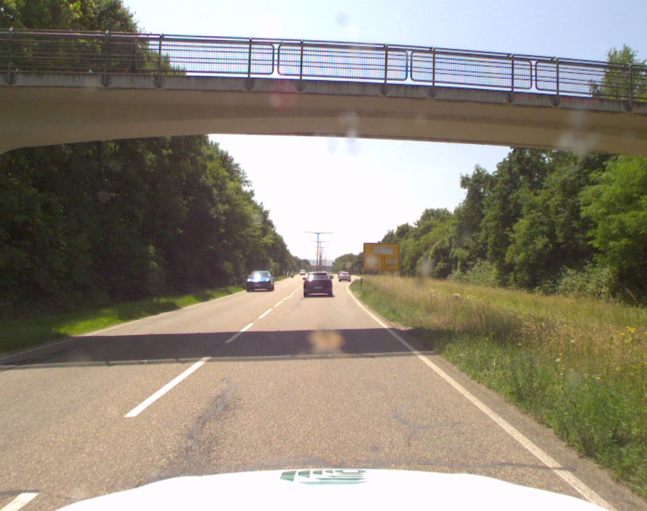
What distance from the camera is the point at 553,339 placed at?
28.0 ft

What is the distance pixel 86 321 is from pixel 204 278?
35056 mm

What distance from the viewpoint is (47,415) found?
5.55 m

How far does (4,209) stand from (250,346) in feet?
38.3

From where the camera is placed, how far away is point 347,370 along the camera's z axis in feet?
26.1

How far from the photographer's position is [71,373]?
8076 mm

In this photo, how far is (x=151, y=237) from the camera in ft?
112

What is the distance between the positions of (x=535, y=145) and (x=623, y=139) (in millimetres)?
2714

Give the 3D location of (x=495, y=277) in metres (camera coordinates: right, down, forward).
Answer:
(17.22, 2.26, 53.24)

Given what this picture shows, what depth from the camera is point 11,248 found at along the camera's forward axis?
17.9m

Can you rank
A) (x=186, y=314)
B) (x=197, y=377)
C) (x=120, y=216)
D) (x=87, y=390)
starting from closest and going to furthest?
(x=87, y=390) < (x=197, y=377) < (x=186, y=314) < (x=120, y=216)

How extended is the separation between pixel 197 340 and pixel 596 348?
802cm

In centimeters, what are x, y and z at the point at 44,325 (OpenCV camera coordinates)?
(-823, 204, 1532)

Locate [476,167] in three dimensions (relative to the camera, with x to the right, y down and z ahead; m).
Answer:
(19.96, -11.38, 69.90)

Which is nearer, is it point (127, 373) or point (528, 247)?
point (127, 373)

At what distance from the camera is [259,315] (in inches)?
728

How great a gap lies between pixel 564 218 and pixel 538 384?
33.3 m

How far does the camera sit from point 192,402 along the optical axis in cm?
603

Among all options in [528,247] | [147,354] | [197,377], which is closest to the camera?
[197,377]

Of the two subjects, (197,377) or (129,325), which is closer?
(197,377)

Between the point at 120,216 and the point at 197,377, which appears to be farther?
the point at 120,216

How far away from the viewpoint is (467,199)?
71.3 metres

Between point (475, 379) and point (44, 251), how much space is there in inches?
716
